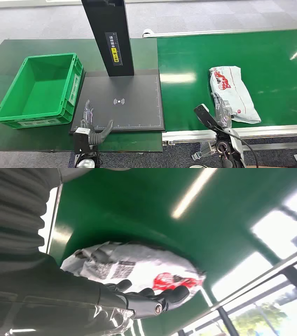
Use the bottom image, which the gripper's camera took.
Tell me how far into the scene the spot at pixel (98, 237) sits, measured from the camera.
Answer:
24.8 cm
